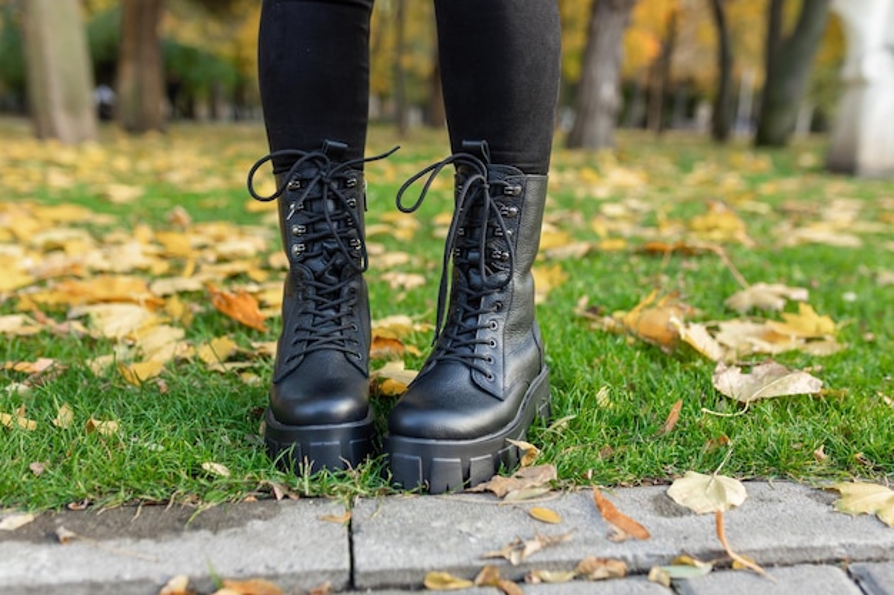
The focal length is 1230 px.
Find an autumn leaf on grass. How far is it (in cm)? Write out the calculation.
Pixel: (763, 381)
Opposite edges: (713, 380), (821, 384)
Size in pixels = sqrt((821 - 713)^2 + (384 - 380)^2) = 108 px
Physical size: about 10.7 cm
Depth = focal length * physical size / size in pixels = 1230 * 10.7 / 108 = 121.9 cm
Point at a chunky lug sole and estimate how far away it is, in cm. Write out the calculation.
Pixel: (466, 453)
Opposite edges: (393, 481), (549, 413)
Size in pixels = sqrt((549 - 393)^2 + (481 - 413)^2) = 170 px
Physical size: about 14.5 cm
Depth = focal length * physical size / size in pixels = 1230 * 14.5 / 170 = 104.9 cm
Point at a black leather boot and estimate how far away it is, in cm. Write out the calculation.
Pixel: (476, 336)
Opposite edges: (453, 490), (504, 167)
Size in pixels = sqrt((504 - 453)^2 + (490 - 167)^2) = 327 px
Physical size: about 29.2 cm
Depth = focal length * physical size / size in pixels = 1230 * 29.2 / 327 = 109.8 cm
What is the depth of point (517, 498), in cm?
103.0
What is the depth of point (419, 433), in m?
1.04
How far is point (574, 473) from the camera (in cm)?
106.9
